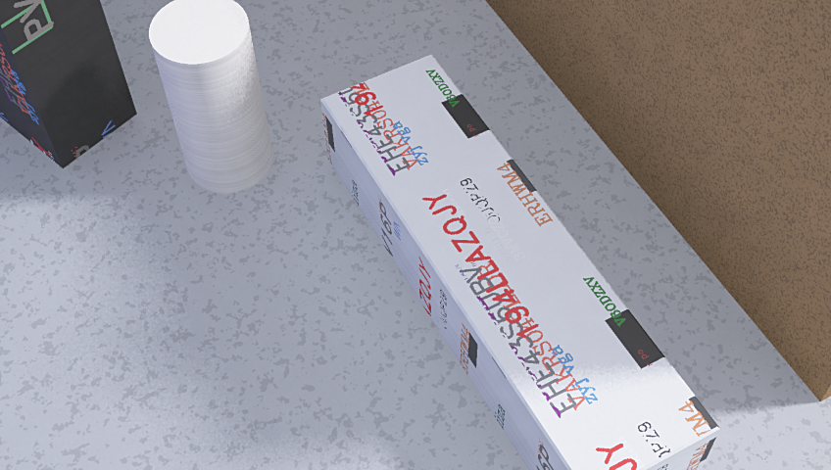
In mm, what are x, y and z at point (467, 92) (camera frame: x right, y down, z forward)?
(22, -59, 462)

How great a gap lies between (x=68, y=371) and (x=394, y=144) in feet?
0.455

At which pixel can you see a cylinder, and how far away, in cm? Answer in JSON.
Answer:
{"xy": [214, 92], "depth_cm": 38.8}

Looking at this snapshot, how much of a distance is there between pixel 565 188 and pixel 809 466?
135 millimetres

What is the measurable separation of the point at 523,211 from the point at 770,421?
0.355 feet

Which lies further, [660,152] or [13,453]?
[660,152]

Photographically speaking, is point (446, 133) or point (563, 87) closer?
point (446, 133)

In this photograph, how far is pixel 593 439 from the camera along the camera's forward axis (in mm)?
333

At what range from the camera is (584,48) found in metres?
0.428

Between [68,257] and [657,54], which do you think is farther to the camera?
[68,257]

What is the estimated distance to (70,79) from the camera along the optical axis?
0.417 m

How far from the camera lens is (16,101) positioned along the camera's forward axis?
1.395 ft

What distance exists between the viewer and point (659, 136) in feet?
1.326

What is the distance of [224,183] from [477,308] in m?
0.124

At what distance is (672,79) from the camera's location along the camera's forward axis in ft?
1.247

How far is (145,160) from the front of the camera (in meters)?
0.444

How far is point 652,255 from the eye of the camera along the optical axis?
1.358ft

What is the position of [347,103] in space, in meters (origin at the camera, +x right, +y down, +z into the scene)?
(-0.025, -0.048, 0.411)
